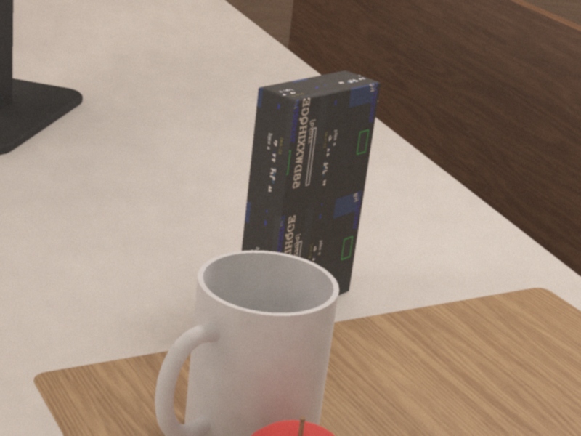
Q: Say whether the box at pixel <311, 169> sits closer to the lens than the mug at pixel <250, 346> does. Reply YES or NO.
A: NO.
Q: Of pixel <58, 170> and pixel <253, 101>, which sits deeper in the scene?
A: Pixel <253, 101>.
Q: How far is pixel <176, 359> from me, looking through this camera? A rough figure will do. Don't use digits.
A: Fifty-five centimetres.
